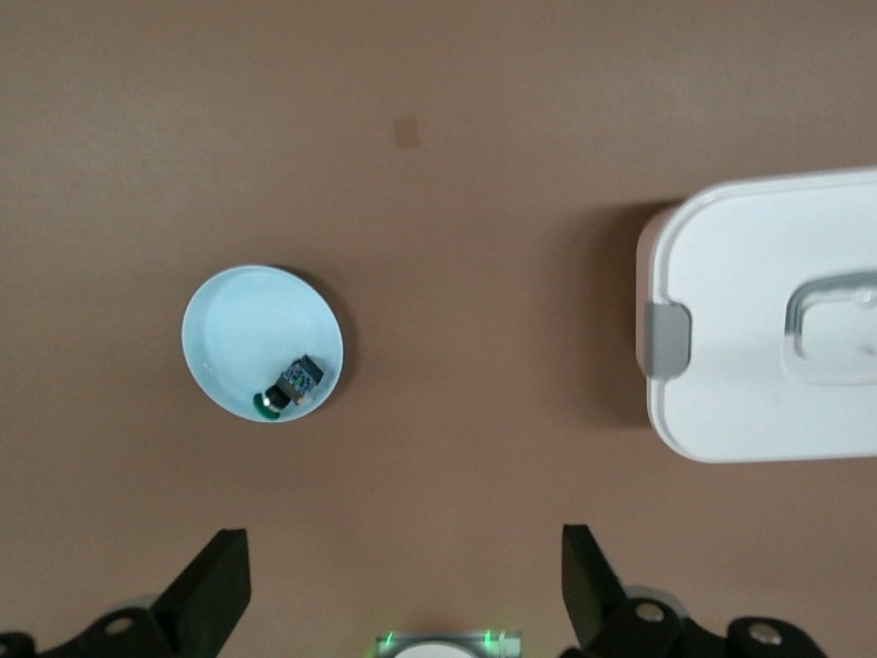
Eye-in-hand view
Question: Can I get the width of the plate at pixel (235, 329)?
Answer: 18.7 centimetres

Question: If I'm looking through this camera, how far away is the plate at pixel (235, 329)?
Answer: 61.2 centimetres

